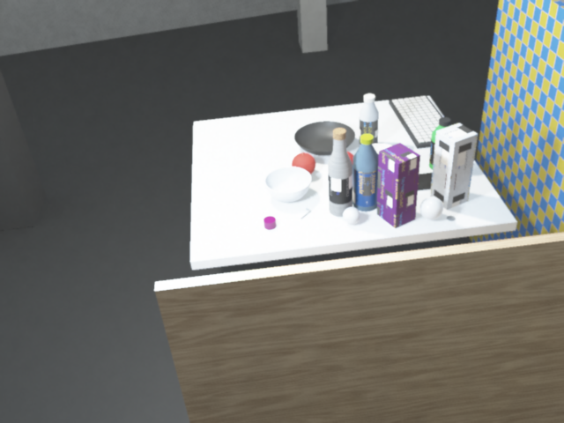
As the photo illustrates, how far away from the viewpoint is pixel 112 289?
229.4 cm

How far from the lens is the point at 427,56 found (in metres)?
3.83

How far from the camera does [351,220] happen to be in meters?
1.48

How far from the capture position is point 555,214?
1688mm

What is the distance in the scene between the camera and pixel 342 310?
1.05m

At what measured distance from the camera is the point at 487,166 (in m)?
2.13

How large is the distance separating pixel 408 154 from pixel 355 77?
93.39 inches

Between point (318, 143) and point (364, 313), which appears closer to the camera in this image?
point (364, 313)

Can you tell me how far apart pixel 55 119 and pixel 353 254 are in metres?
2.05

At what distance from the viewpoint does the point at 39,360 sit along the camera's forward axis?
2035 mm

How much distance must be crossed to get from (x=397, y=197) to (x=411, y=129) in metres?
0.48

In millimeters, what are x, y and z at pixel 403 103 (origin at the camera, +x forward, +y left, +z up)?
(1970, -394, 351)

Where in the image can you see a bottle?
(369, 118)

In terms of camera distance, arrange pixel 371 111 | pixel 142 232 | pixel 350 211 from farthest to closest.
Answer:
pixel 142 232 > pixel 371 111 > pixel 350 211

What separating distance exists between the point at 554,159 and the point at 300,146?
0.70m

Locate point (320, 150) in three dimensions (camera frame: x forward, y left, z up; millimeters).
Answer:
(1795, -113, 181)

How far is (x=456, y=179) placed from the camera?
1.48 meters

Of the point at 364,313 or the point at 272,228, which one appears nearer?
the point at 364,313

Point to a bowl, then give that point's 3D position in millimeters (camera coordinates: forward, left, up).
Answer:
[321, 137], at (1852, -120, 227)
